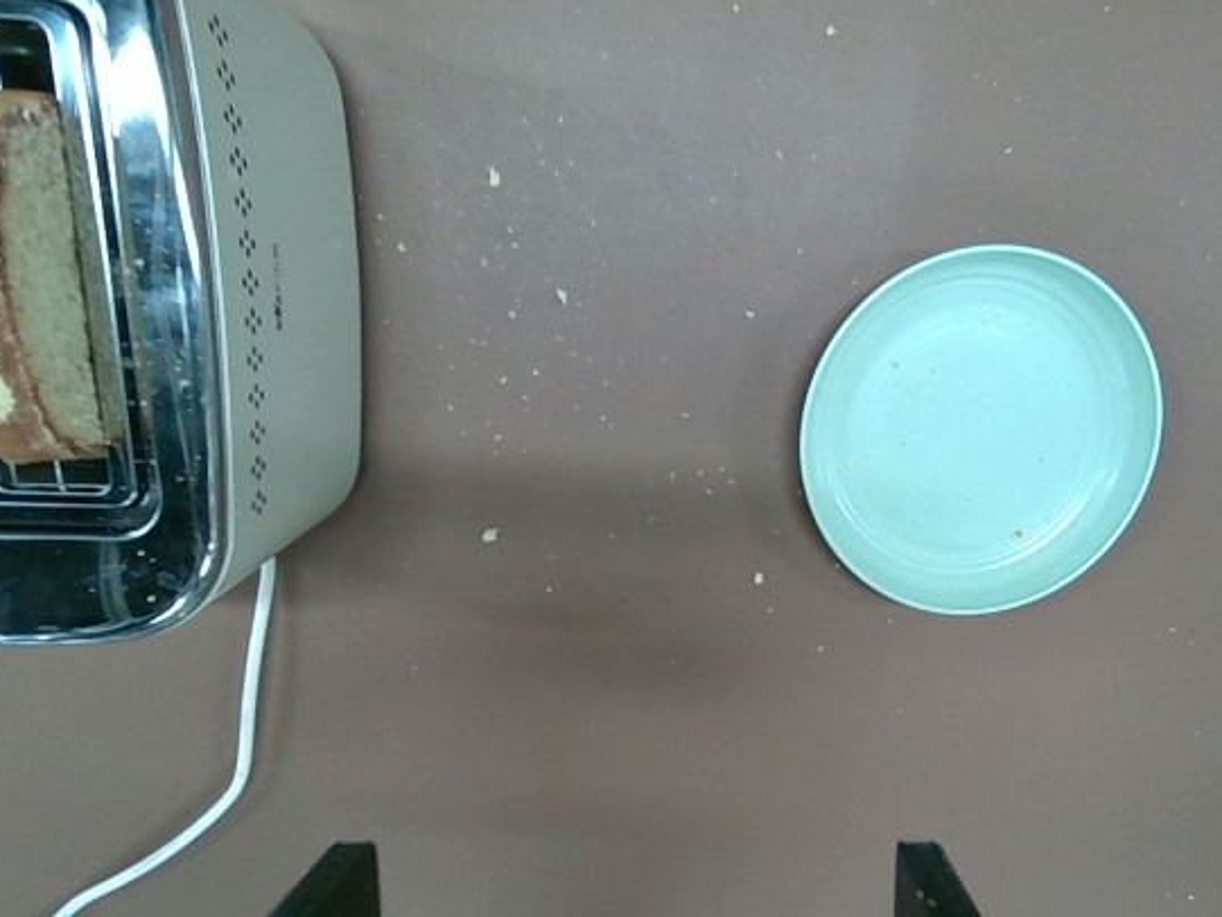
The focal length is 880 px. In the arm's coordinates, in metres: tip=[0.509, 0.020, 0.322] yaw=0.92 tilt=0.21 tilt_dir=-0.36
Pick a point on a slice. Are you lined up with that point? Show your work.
Slice: pixel (35, 407)
Spot straight below the gripper: (639, 474)
Error right in the image ≈ -0.164 m
Error up in the image ≈ 0.074 m
Image right, in the arm's axes = (cos(yaw), sin(yaw)) = (cos(0.92), sin(0.92)) = (0.606, 0.796)
Image up, in the arm's axes = (-sin(yaw), cos(yaw)) = (-0.796, 0.606)
Move = error right * image right + error up * image up = -0.164 * (0.606, 0.796) + 0.074 * (-0.796, 0.606) = (-0.158, -0.086) m
Goal = tip + move = (0.509, 0.020) + (-0.158, -0.086) = (0.351, -0.066) m
Length of the move = sqrt((-0.158)^2 + (-0.086)^2) = 0.180 m
Lined up (within 0.02 m)? 0.180 >= 0.02, so no
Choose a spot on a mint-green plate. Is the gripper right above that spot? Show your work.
Mint-green plate: pixel (983, 428)
Spot straight below the gripper: (639, 474)
Error right in the image ≈ 0.190 m
Error up in the image ≈ 0.021 m
Image right, in the arm's axes = (cos(yaw), sin(yaw)) = (cos(0.92), sin(0.92)) = (0.606, 0.796)
Image up, in the arm's axes = (-sin(yaw), cos(yaw)) = (-0.796, 0.606)
Move = error right * image right + error up * image up = 0.190 * (0.606, 0.796) + 0.021 * (-0.796, 0.606) = (0.098, 0.164) m
Goal = tip + move = (0.509, 0.020) + (0.098, 0.164) = (0.607, 0.184) m
Length of the move = sqrt(0.098^2 + 0.164^2) = 0.191 m
Lined up (within 0.02 m)? 0.191 >= 0.02, so no
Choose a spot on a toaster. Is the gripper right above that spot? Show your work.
Toaster: pixel (199, 95)
Spot straight below the gripper: (639, 474)
Error right in the image ≈ -0.129 m
Error up in the image ≈ 0.161 m
Image right, in the arm's axes = (cos(yaw), sin(yaw)) = (cos(0.92), sin(0.92)) = (0.606, 0.796)
Image up, in the arm's axes = (-sin(yaw), cos(yaw)) = (-0.796, 0.606)
Move = error right * image right + error up * image up = -0.129 * (0.606, 0.796) + 0.161 * (-0.796, 0.606) = (-0.206, -0.005) m
Goal = tip + move = (0.509, 0.020) + (-0.206, -0.005) = (0.303, 0.015) m
Length of the move = sqrt((-0.206)^2 + (-0.005)^2) = 0.206 m
Lined up (within 0.02 m)? 0.206 >= 0.02, so no
